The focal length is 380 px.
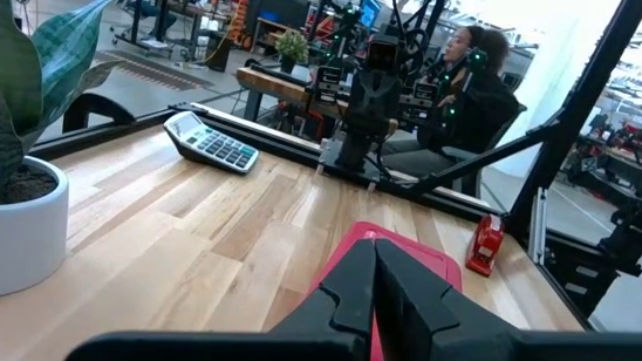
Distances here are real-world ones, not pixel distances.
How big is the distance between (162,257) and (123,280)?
0.048 meters

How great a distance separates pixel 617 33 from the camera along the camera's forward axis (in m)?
0.621

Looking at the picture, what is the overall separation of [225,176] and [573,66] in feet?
17.094

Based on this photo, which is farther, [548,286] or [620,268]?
[620,268]

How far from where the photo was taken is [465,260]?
0.588 meters

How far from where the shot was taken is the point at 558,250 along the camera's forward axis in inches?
29.86

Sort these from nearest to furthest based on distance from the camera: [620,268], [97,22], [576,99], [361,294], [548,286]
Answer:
[361,294] < [97,22] < [548,286] < [576,99] < [620,268]

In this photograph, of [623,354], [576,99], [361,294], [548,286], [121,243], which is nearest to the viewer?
[623,354]

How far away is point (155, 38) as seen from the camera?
5485 millimetres

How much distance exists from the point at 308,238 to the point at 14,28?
360 millimetres

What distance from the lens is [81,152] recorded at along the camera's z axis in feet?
1.757

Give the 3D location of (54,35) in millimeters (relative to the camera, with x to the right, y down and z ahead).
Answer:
(-206, -112, 308)

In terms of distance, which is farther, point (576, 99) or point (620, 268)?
point (620, 268)

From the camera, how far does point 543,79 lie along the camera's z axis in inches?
183.92

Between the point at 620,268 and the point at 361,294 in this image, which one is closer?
the point at 361,294

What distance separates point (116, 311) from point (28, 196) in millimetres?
110

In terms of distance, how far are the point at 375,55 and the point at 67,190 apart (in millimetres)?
492

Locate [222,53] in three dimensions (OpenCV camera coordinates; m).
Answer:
(-1.371, -1.772, 5.432)

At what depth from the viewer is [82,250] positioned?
0.360 m

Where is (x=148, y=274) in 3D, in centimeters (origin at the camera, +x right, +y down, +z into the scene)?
(-15.8, 8.7, 35.5)

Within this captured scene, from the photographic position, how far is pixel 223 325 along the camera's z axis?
0.325 m

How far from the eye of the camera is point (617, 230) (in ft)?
2.500

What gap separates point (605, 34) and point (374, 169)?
477 mm
